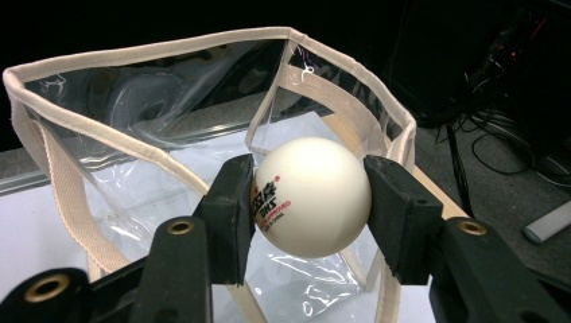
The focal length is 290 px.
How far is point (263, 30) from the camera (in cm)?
26.9
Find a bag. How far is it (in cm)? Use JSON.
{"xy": [135, 117], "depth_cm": 25.1}
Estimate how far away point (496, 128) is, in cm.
153.5
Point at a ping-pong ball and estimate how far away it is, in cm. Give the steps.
Pixel: (310, 183)
Edges: (311, 137), (311, 257)
Size in pixels = 257 - 137 = 120 px
Actual size: about 3.7 cm
Depth = focal length * actual size / size in pixels = 290 * 3.7 / 120 = 8.9 cm
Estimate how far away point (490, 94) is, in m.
1.59
